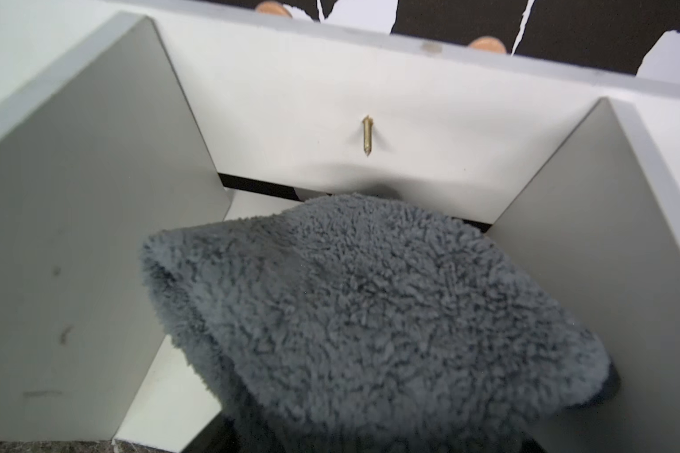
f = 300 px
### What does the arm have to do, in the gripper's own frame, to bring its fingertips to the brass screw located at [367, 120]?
right by 0.3 centimetres, up by 7.3 centimetres and forward by 8.0 centimetres

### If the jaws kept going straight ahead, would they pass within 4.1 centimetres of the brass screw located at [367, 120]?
no

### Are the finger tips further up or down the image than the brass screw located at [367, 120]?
down

